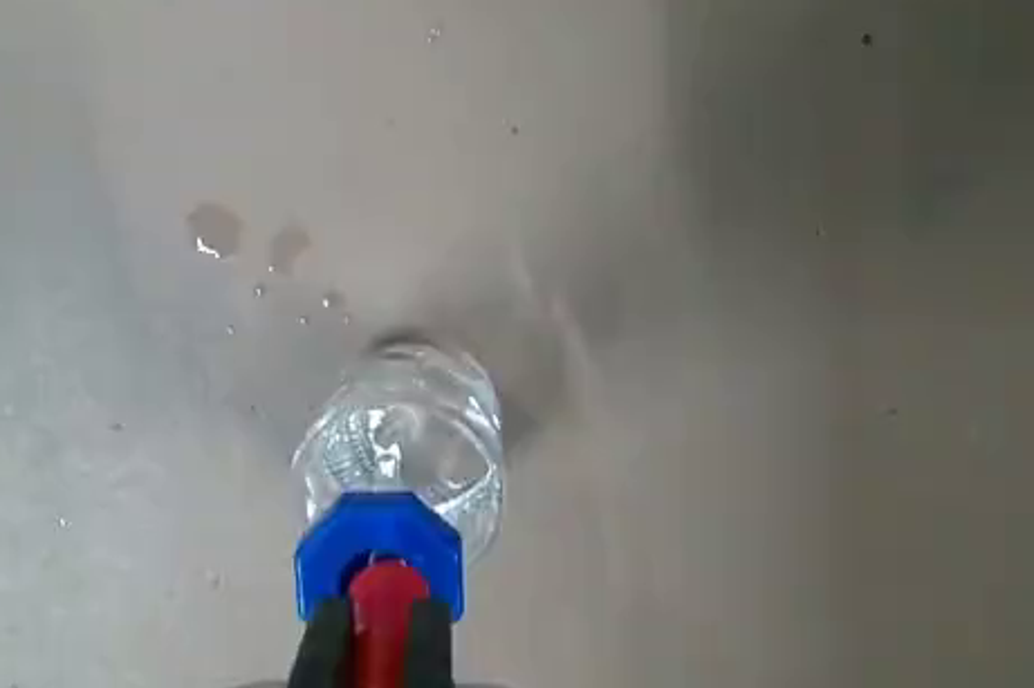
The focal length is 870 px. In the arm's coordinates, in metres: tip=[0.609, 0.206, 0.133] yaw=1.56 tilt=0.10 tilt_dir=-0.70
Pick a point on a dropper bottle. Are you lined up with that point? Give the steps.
Dropper bottle: pixel (400, 440)
Where the gripper would land: (433, 432)
Error right in the image ≈ -0.003 m
Error up in the image ≈ 0.019 m
Image right, in the arm's axes = (cos(yaw), sin(yaw)) = (cos(1.56), sin(1.56)) = (0.011, 1.000)
Image up, in the arm's axes = (-sin(yaw), cos(yaw)) = (-1.000, 0.011)
Move = error right × image right + error up × image up = -0.003 × (0.011, 1.000) + 0.019 × (-1.000, 0.011) = (-0.019, -0.003) m
Target = tip + move = (0.609, 0.206) + (-0.019, -0.003) = (0.590, 0.203) m
Distance to move = √((-0.019)² + (-0.003)²) = 0.019 m
Lined up (within 0.02 m)? 0.019 < 0.02, so yes
